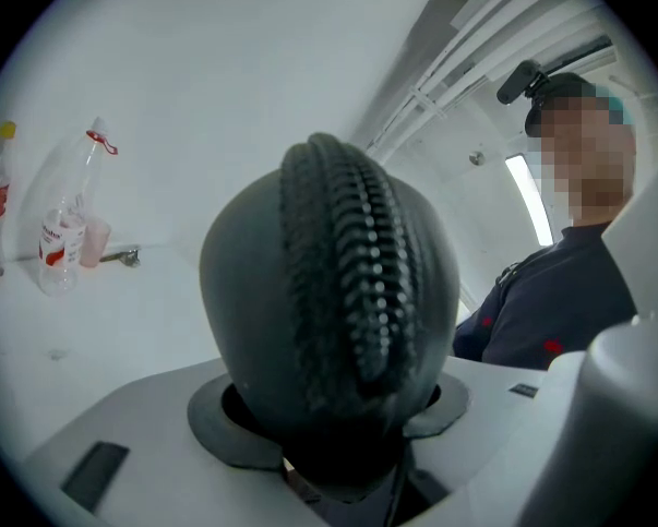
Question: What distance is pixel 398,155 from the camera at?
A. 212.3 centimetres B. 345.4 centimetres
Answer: A

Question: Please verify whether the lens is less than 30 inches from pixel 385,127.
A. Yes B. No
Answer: B

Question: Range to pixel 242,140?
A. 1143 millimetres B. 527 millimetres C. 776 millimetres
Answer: B

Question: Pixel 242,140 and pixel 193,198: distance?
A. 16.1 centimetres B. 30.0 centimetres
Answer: B

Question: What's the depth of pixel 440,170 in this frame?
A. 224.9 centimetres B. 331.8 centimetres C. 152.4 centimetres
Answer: A

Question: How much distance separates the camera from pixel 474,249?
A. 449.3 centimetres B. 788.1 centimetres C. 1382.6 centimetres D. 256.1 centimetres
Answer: D

